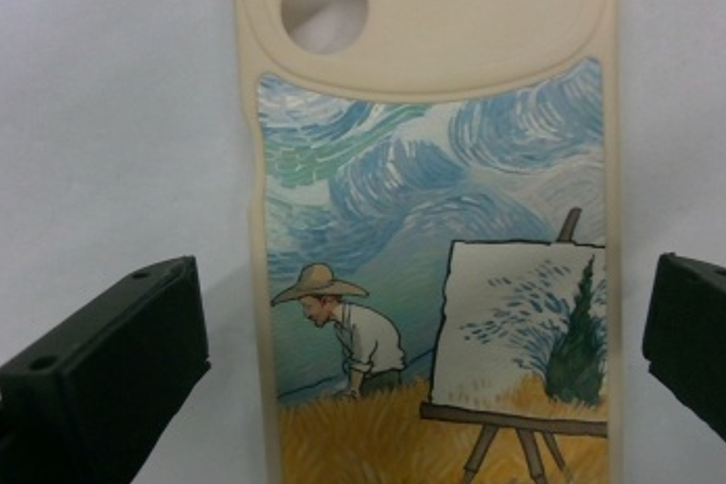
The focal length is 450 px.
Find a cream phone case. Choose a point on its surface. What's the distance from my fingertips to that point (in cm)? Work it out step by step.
Where the fingertips would meet: pixel (426, 268), depth ≈ 11.4 cm
Cream phone case: pixel (434, 209), depth ≈ 10.3 cm
Ahead = object depth − fingertip depth = 10.3 − 11.4 = -1.1 cm
Right of the fingertips ≈ 0.1 cm
Down from the fingertips ≈ -1.4 cm
Straight-line distance = √(ahead² + right² + down²) = √((-1.1)² + 0.1² + (-1.4)²) = 1.8 cm
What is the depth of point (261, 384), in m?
0.105
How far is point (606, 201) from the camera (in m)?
0.106
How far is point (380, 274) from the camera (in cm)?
10.3
